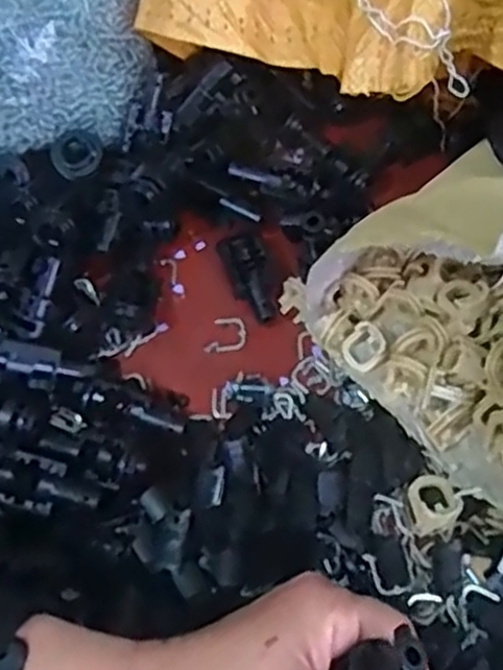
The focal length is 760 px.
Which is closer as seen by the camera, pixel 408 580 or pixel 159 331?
pixel 408 580

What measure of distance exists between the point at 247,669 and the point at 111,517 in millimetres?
127

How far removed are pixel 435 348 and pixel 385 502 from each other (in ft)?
0.266

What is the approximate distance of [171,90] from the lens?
0.454 metres

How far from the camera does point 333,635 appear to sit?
0.287 metres

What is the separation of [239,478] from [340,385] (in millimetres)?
72

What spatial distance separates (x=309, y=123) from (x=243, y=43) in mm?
81

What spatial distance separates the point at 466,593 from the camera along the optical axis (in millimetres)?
356

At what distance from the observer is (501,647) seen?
13.45 inches

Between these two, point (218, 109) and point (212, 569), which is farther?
point (218, 109)

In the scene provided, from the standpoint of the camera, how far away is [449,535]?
36.7 cm

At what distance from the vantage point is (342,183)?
1.476 ft

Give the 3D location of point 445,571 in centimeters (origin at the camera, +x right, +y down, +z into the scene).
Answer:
(9.1, 10.9, 36.3)

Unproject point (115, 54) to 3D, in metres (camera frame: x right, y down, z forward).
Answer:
(-0.076, -0.159, 0.420)

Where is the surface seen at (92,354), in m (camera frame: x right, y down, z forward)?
(-0.084, 0.009, 0.415)

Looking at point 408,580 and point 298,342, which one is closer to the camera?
point 408,580

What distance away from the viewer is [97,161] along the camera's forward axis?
1.380 ft

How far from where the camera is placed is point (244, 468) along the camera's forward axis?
380mm

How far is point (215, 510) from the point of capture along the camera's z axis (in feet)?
1.223

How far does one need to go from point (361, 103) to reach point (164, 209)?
5.58 inches

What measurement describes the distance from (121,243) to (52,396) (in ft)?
0.306
